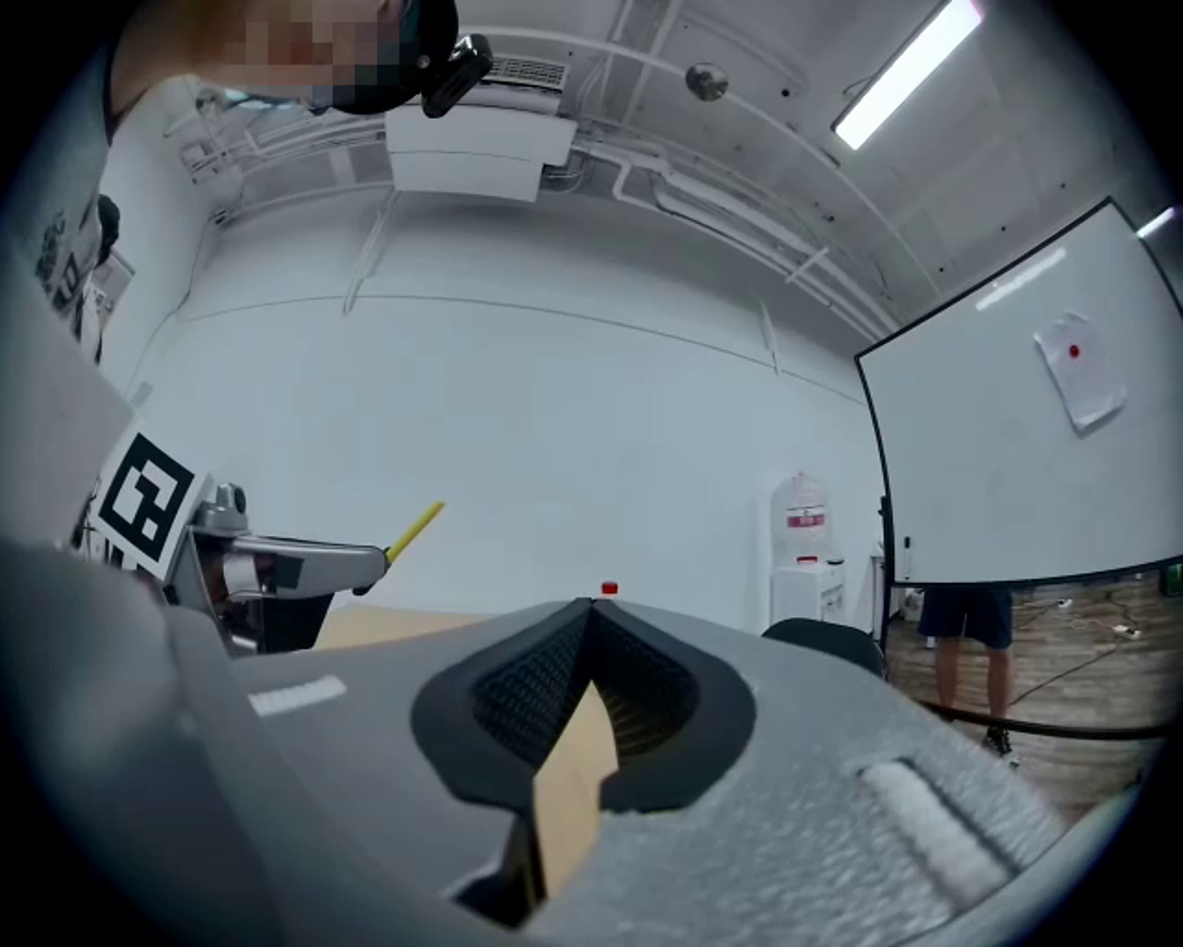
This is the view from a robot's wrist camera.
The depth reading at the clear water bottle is 117.3 centimetres.
